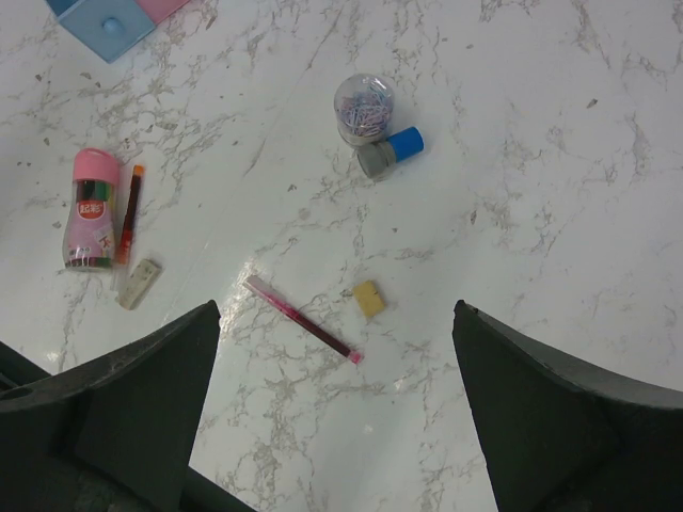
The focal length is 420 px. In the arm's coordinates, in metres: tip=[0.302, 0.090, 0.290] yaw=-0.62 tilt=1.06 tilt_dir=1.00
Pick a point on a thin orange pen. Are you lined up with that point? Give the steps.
Thin orange pen: pixel (130, 213)
Where the gripper would land if it went straight down: (361, 329)
Gap right in the picture ≈ -0.251 m
Gap up in the picture ≈ 0.127 m
Picture right, in the arm's axes = (cos(yaw), sin(yaw)) = (cos(-0.62), sin(-0.62)) = (0.814, -0.581)
Picture up, in the arm's axes = (-sin(yaw), cos(yaw)) = (0.581, 0.814)
Move = gap right × picture right + gap up × picture up = -0.251 × (0.814, -0.581) + 0.127 × (0.581, 0.814) = (-0.131, 0.249) m
Target = tip + move = (0.302, 0.090) + (-0.131, 0.249) = (0.171, 0.339) m
Distance to move = √((-0.131)² + 0.249²) = 0.281 m
Lined up (within 0.02 m)? 0.281 ≥ 0.02, so no
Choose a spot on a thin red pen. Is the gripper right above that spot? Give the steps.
Thin red pen: pixel (302, 319)
Where the gripper would land if it went straight down: (361, 329)
Gap right in the picture ≈ -0.059 m
Gap up in the picture ≈ 0.011 m
Picture right, in the arm's axes = (cos(yaw), sin(yaw)) = (cos(-0.62), sin(-0.62)) = (0.814, -0.581)
Picture up, in the arm's axes = (-sin(yaw), cos(yaw)) = (0.581, 0.814)
Move = gap right × picture right + gap up × picture up = -0.059 × (0.814, -0.581) + 0.011 × (0.581, 0.814) = (-0.042, 0.043) m
Target = tip + move = (0.302, 0.090) + (-0.042, 0.043) = (0.260, 0.133) m
Distance to move = √((-0.042)² + 0.043²) = 0.060 m
Lined up (within 0.02 m)? 0.060 ≥ 0.02, so no
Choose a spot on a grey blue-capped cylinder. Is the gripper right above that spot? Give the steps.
Grey blue-capped cylinder: pixel (388, 152)
Where the gripper would land if it went straight down: (361, 329)
Gap right in the picture ≈ 0.031 m
Gap up in the picture ≈ 0.173 m
Picture right, in the arm's axes = (cos(yaw), sin(yaw)) = (cos(-0.62), sin(-0.62)) = (0.814, -0.581)
Picture up, in the arm's axes = (-sin(yaw), cos(yaw)) = (0.581, 0.814)
Move = gap right × picture right + gap up × picture up = 0.031 × (0.814, -0.581) + 0.173 × (0.581, 0.814) = (0.126, 0.123) m
Target = tip + move = (0.302, 0.090) + (0.126, 0.123) = (0.428, 0.213) m
Distance to move = √(0.126² + 0.123²) = 0.176 m
Lined up (within 0.02 m)? 0.176 ≥ 0.02, so no
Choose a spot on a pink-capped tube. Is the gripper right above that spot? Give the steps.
Pink-capped tube: pixel (91, 208)
Where the gripper would land if it went straight down: (361, 329)
Gap right in the picture ≈ -0.273 m
Gap up in the picture ≈ 0.123 m
Picture right, in the arm's axes = (cos(yaw), sin(yaw)) = (cos(-0.62), sin(-0.62)) = (0.814, -0.581)
Picture up, in the arm's axes = (-sin(yaw), cos(yaw)) = (0.581, 0.814)
Move = gap right × picture right + gap up × picture up = -0.273 × (0.814, -0.581) + 0.123 × (0.581, 0.814) = (-0.151, 0.259) m
Target = tip + move = (0.302, 0.090) + (-0.151, 0.259) = (0.151, 0.349) m
Distance to move = √((-0.151)² + 0.259²) = 0.300 m
Lined up (within 0.02 m)? 0.300 ≥ 0.02, so no
